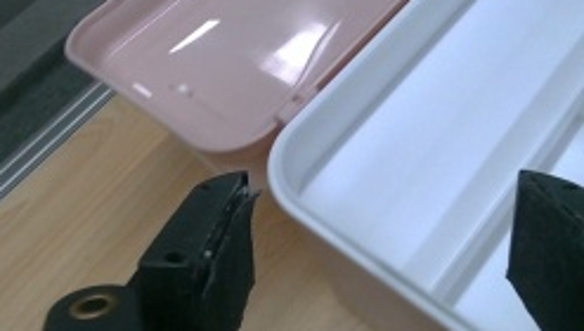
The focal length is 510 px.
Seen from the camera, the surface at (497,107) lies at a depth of 214 mm.
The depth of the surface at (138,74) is 288 mm.
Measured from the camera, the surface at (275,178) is 188 mm away.
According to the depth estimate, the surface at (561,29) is 229 mm from the camera.
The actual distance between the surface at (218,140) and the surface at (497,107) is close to 125 mm.
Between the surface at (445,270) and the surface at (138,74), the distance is 197 mm.
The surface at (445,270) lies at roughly 178 mm from the camera.
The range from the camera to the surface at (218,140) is 241 mm.
